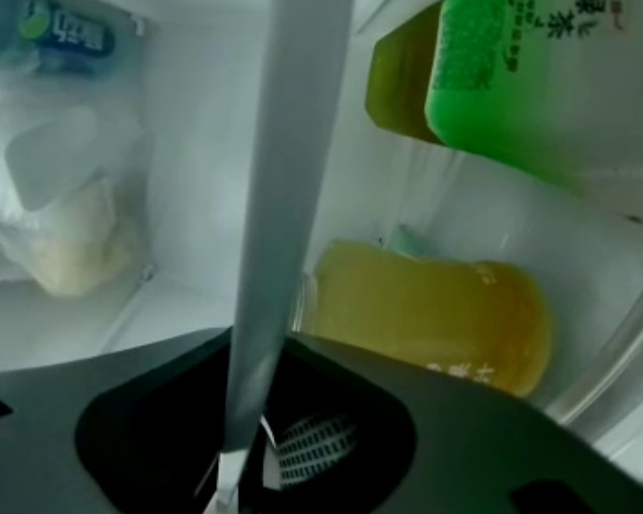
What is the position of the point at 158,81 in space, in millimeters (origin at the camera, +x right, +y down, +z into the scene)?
(-198, -214, 247)

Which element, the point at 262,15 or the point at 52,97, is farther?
the point at 262,15

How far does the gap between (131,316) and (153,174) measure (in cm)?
21.0

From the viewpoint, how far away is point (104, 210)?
24.4cm

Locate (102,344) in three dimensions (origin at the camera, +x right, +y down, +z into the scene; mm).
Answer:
(-270, 131, 283)

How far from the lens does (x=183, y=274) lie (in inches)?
16.12

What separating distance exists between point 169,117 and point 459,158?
0.344 metres

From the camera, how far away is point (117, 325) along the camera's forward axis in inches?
12.32

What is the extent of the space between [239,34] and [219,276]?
1.135ft

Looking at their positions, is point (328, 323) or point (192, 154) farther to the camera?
point (192, 154)

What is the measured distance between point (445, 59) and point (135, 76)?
328 mm

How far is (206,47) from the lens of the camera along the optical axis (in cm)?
23.2

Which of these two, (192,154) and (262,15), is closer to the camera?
(262,15)

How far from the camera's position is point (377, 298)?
0.142 metres

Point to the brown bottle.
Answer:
[579,67]

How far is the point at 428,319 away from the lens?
0.141 metres

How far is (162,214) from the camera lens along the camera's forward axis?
350 mm

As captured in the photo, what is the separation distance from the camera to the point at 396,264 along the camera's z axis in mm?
157
